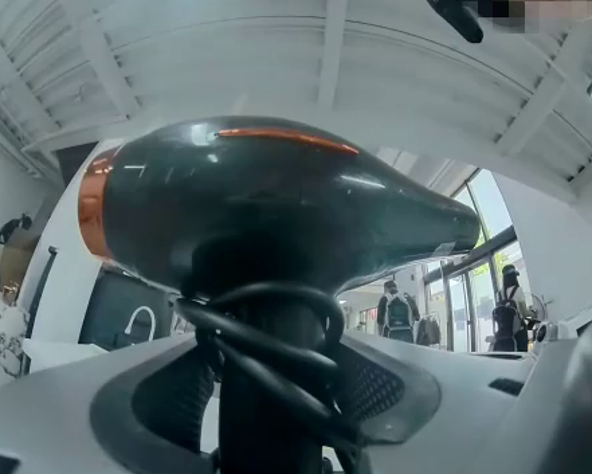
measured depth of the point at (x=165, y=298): 1.2 m
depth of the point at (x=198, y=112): 1.4 m
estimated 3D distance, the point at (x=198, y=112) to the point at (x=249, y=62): 0.6 m
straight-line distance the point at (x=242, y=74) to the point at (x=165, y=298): 1.8 m
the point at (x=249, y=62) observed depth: 1.2 m
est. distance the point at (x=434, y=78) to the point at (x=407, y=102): 0.3 m
